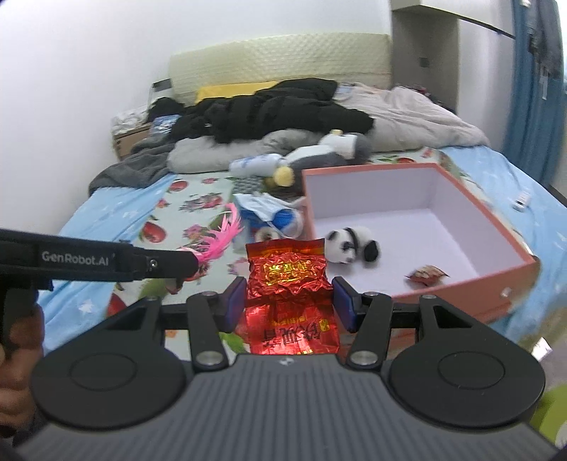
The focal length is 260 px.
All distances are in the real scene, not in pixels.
| pixel (223, 188) → pixel (303, 291) length | 26.1 inches |
| pixel (196, 332) → pixel (319, 220) length | 20.6 inches |
| pixel (500, 292) → pixel (326, 70) length | 80.3 inches |
| camera range to pixel (319, 220) | 22.9 inches |
| which farther pixel (196, 332) or pixel (223, 188) | pixel (223, 188) |
